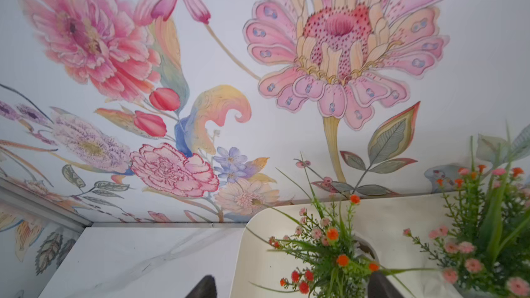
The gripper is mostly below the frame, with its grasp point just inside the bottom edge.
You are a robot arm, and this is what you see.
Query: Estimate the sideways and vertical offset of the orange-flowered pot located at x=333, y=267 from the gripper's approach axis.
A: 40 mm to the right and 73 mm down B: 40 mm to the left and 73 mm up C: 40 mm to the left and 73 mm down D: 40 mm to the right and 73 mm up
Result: A: 40 mm to the right and 73 mm down
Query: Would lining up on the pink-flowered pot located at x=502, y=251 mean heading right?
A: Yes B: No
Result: A: Yes
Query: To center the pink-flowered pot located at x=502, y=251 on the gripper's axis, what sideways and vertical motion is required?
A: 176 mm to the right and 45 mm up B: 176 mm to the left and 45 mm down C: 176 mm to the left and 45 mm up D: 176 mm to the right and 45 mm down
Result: D: 176 mm to the right and 45 mm down
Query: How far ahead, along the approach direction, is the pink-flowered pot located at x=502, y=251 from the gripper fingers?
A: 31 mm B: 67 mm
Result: B: 67 mm
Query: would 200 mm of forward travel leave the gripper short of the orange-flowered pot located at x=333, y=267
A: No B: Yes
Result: A: No
